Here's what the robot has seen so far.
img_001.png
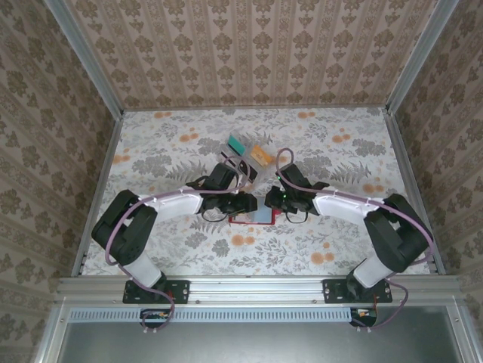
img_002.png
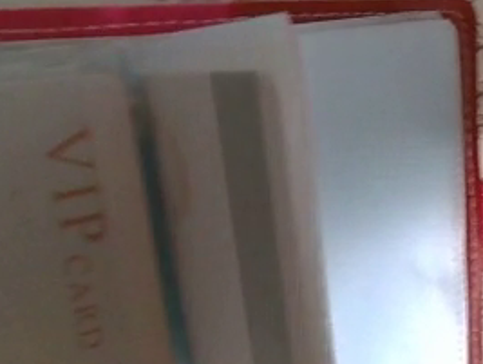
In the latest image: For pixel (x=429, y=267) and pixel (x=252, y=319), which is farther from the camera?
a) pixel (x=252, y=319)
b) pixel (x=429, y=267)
b
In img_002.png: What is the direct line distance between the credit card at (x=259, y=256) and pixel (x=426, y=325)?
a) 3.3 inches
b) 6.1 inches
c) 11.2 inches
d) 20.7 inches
a
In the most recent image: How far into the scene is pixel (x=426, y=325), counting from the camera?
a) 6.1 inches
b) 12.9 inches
a
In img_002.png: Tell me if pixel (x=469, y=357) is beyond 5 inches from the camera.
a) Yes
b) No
a
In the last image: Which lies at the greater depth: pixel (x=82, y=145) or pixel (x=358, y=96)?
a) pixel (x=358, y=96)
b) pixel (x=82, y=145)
a
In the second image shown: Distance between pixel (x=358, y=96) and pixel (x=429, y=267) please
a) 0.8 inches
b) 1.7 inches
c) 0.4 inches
b
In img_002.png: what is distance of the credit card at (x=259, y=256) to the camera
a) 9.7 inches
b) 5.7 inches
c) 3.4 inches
c
